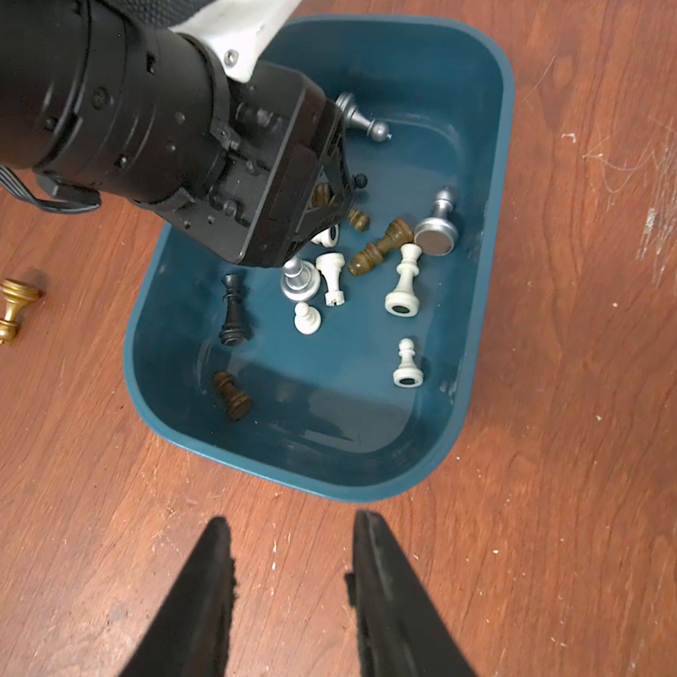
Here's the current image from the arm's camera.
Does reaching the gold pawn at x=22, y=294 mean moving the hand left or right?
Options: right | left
left

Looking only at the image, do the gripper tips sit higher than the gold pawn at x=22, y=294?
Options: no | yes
no

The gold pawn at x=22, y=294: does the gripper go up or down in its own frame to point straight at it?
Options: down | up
down

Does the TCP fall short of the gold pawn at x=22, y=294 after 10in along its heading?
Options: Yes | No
No

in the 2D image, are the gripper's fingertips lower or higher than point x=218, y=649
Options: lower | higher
higher

